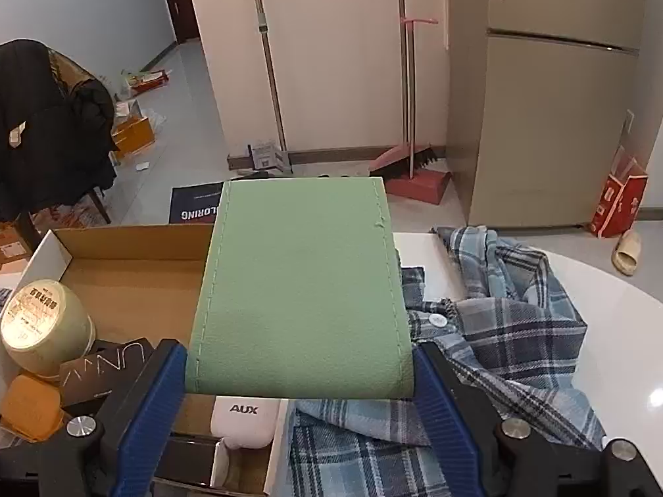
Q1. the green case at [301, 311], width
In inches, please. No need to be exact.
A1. 3

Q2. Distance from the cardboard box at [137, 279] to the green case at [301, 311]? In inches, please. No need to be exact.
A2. 9

